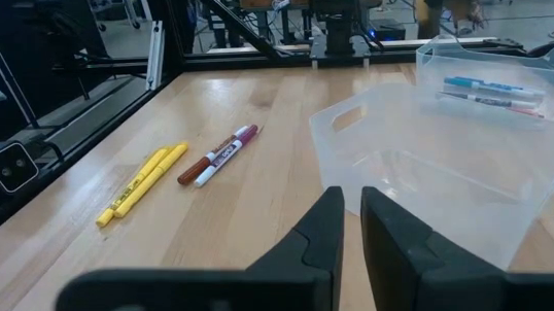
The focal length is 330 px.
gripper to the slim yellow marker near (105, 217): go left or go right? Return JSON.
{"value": "left"}
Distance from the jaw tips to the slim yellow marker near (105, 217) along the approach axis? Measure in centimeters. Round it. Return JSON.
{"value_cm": 18}
